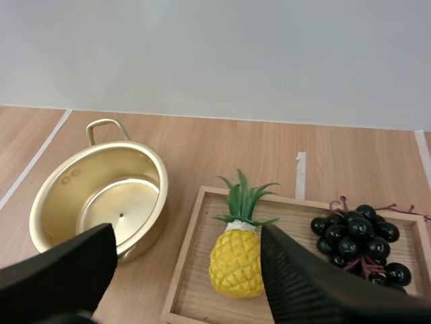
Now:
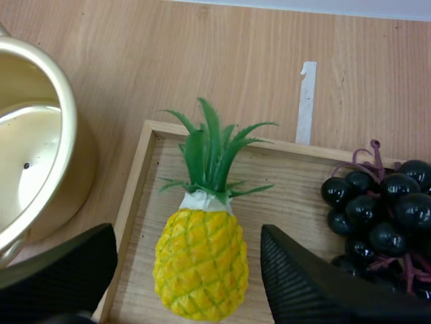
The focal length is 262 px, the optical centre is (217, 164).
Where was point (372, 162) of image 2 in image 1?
[342, 208]
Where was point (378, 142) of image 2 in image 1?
[344, 197]
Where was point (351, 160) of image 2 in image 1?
[328, 208]
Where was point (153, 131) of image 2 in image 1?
[205, 192]
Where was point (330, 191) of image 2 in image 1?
[316, 225]
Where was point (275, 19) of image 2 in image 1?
[278, 128]
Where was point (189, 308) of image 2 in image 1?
[233, 281]
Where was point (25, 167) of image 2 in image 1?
[120, 216]
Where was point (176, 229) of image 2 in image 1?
[224, 240]
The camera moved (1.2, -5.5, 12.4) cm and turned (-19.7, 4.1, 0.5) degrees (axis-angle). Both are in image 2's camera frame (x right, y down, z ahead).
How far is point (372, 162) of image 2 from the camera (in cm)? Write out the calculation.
In image 1: (342, 208)
Lens distortion: small
Corrected for the turn = (342, 208) rotated by (19.7, -4.1, -0.5) degrees = (320, 116)
Disparity in x = 320 - 372 = -52 px
Pixels from centre = 320 - 217 = 103 px
Depth = (focal length * move right - pixels from centre * move ahead) / disparity = (262 * 1.2 - 103 * 12.4) / (-52) = (314.4 - 1277.2) / (-52) = -962.8 / (-52) = 18.5 cm
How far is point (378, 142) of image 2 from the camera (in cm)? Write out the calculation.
In image 1: (344, 197)
Lens distortion: small
Corrected for the turn = (344, 197) rotated by (19.7, -4.1, -0.5) degrees = (323, 105)
Disparity in x = 323 - 378 = -55 px
Pixels from centre = 323 - 217 = 106 px
Depth = (focal length * move right - pixels from centre * move ahead) / disparity = (262 * 1.2 - 106 * 12.4) / (-55) = (314.4 - 1314.4) / (-55) = -1000 / (-55) = 18.2 cm
